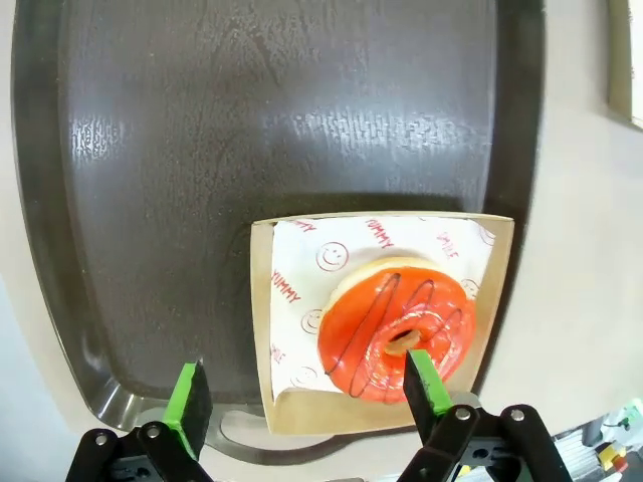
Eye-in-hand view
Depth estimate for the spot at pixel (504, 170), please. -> Approximately 0.19m.
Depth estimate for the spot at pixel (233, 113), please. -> Approximately 0.18m.
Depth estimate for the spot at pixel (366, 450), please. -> Approximately 0.28m.
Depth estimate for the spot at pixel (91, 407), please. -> Approximately 0.22m.
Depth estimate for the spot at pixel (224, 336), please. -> Approximately 0.23m.
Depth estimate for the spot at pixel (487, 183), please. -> Approximately 0.20m.
